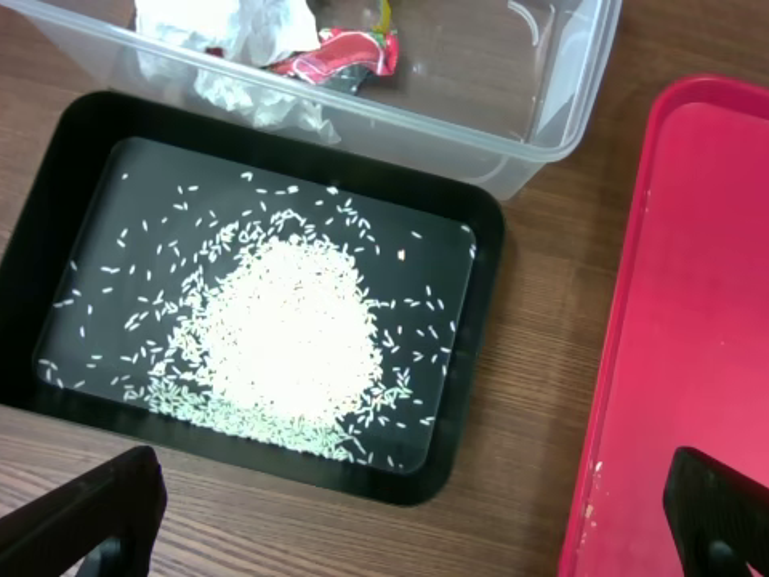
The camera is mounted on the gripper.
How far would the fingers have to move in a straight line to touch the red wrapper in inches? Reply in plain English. 12.4 inches.
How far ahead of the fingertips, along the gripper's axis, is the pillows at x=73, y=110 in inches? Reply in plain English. I don't see any pillows in this image.
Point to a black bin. x=16, y=305
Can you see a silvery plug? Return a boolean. False
